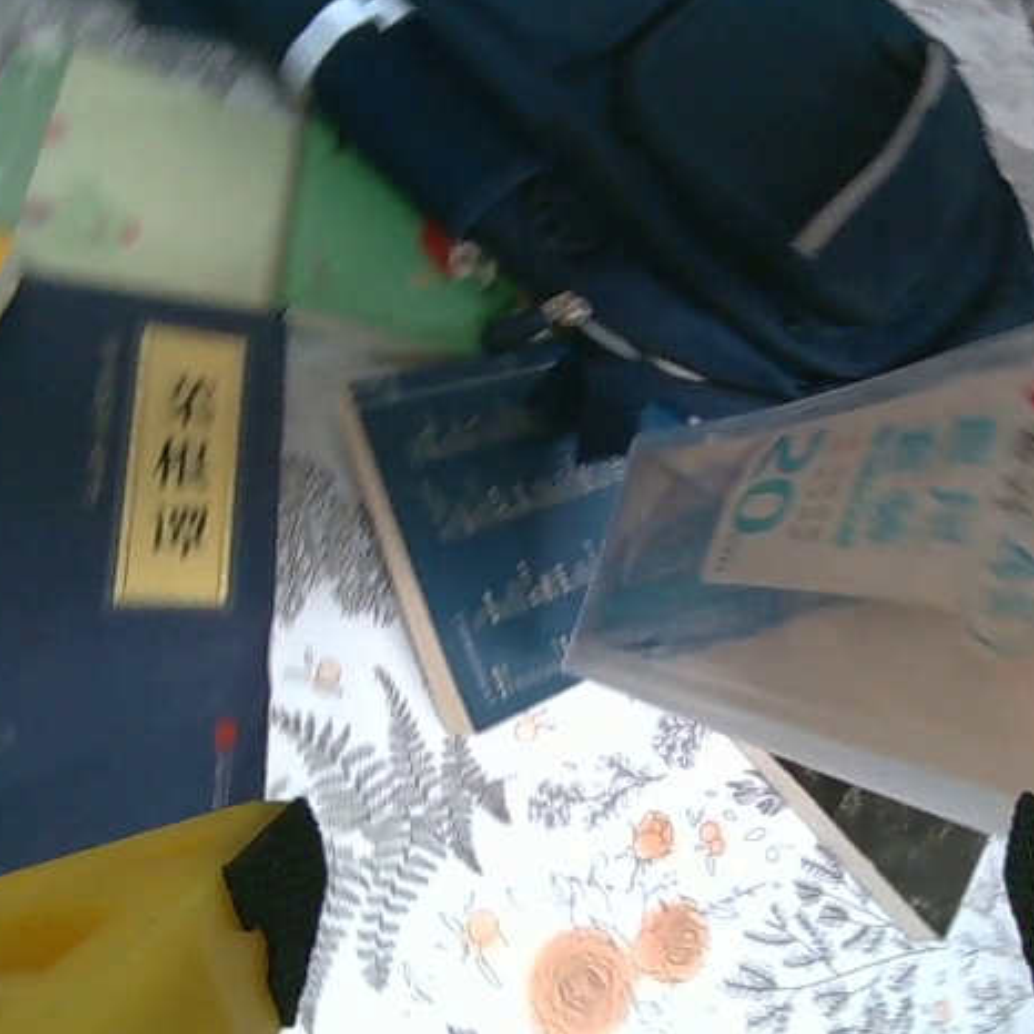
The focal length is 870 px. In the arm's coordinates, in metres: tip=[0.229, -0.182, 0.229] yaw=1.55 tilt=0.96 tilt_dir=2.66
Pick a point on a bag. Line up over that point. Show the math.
Bag: at (742, 189)
Spot straight below the gripper: (292, 854)
Error right in the image ≈ 0.119 m
Error up in the image ≈ 0.243 m
Image right, in the arm's axes = (cos(yaw), sin(yaw)) = (cos(1.55), sin(1.55)) = (0.021, 1.000)
Image up, in the arm's axes = (-sin(yaw), cos(yaw)) = (-1.000, 0.021)
Move = error right × image right + error up × image up = 0.119 × (0.021, 1.000) + 0.243 × (-1.000, 0.021) = (-0.241, 0.124) m
Goal = tip + move = (0.229, -0.182) + (-0.241, 0.124) = (-0.012, -0.058) m
Length of the move = √((-0.241)² + 0.124²) = 0.271 m
Lined up before moving (within 0.02 m)? 0.271 ≥ 0.02, so no
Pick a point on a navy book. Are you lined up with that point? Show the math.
Navy book: at (105, 442)
Spot straight below the gripper: (292, 854)
Error right in the image ≈ -0.073 m
Error up in the image ≈ 0.120 m
Image right, in the arm's axes = (cos(yaw), sin(yaw)) = (cos(1.55), sin(1.55)) = (0.021, 1.000)
Image up, in the arm's axes = (-sin(yaw), cos(yaw)) = (-1.000, 0.021)
Move = error right × image right + error up × image up = -0.073 × (0.021, 1.000) + 0.120 × (-1.000, 0.021) = (-0.122, -0.070) m
Goal = tip + move = (0.229, -0.182) + (-0.122, -0.070) = (0.107, -0.252) m
Length of the move = √((-0.122)² + (-0.070)²) = 0.141 m
Lined up (within 0.02 m)? 0.141 ≥ 0.02, so no
